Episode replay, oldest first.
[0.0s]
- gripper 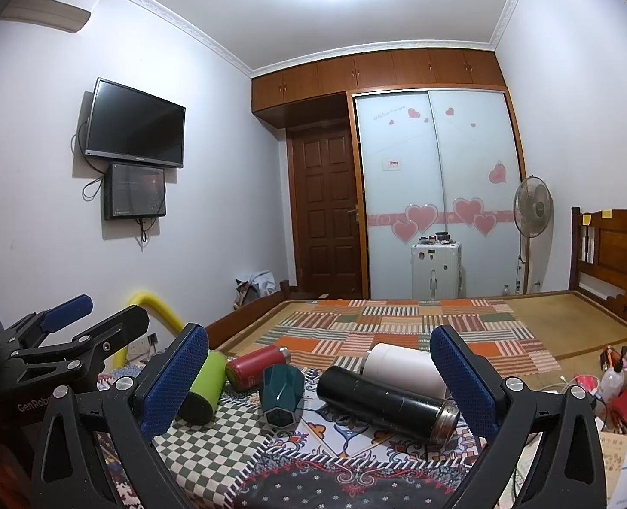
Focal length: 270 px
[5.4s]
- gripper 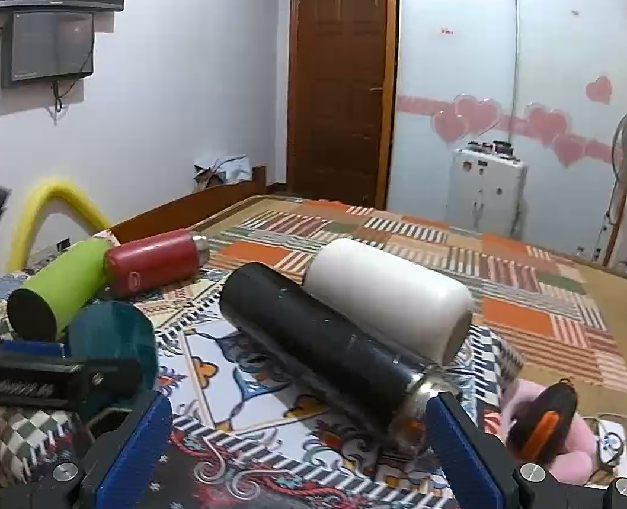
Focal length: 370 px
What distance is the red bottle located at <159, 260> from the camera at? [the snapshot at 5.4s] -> 0.39 meters
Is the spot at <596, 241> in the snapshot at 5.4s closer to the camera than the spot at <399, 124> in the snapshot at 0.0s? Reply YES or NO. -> YES
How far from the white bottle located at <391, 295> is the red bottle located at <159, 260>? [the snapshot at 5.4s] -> 0.27 meters
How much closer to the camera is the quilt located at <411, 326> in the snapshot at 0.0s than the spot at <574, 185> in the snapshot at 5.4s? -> 0.65 meters
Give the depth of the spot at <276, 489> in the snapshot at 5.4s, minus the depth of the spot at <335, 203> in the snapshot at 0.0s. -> -2.80 meters
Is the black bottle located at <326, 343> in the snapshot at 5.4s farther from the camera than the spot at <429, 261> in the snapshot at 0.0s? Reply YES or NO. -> NO
